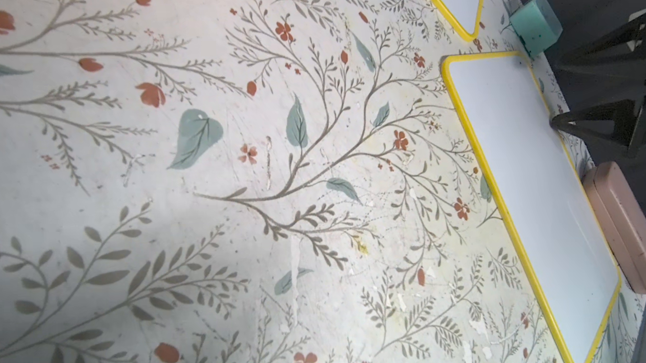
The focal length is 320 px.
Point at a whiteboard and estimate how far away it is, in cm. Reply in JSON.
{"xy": [525, 163], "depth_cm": 34.2}
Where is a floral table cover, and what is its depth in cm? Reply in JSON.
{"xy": [169, 187], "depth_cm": 13.9}
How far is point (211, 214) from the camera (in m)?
0.15
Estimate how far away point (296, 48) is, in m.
0.20
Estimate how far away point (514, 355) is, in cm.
24.7
